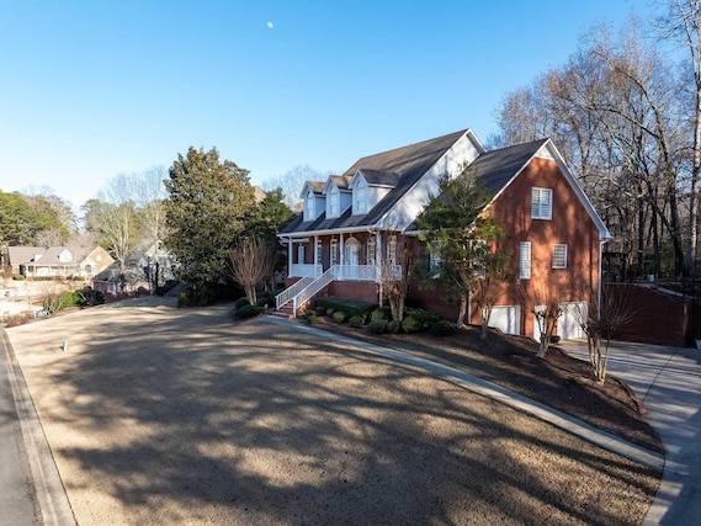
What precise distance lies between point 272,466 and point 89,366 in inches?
472

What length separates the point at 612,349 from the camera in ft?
66.3

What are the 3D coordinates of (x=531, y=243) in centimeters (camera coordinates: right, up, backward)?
(815, 89, -2132)

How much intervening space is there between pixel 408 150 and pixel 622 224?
64.7 feet

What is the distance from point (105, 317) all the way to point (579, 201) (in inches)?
1125

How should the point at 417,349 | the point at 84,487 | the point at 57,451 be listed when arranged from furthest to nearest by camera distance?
the point at 417,349
the point at 57,451
the point at 84,487

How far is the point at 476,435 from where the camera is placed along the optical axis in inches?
372

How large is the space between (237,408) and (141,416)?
8.44 feet

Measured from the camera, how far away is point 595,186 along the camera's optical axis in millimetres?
36531

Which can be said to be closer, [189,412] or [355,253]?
[189,412]

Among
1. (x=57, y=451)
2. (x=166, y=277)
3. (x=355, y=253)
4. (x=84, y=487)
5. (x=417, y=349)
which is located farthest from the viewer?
(x=166, y=277)

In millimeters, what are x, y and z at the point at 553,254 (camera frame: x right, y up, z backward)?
(9524, 405, -22204)

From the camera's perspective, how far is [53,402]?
1377 cm

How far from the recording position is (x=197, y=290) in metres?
33.2

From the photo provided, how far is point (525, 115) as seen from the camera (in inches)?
1637

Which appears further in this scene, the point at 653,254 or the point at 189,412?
the point at 653,254

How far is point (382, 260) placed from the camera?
1940cm

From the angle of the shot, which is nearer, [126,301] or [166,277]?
[126,301]

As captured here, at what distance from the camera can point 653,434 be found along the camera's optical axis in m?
10.2

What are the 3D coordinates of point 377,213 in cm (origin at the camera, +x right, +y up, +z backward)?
(132, 241, -2307)

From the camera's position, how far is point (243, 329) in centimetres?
2063

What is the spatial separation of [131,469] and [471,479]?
640cm

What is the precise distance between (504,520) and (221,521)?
433 cm
